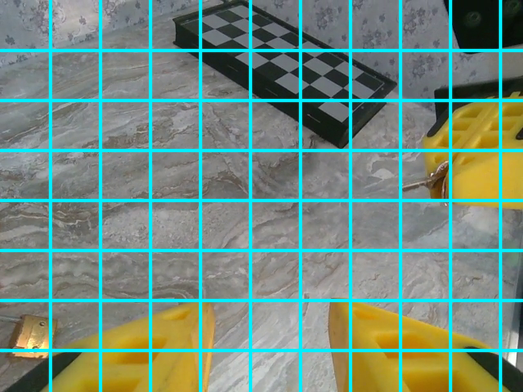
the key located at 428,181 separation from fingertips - 108 millimetres
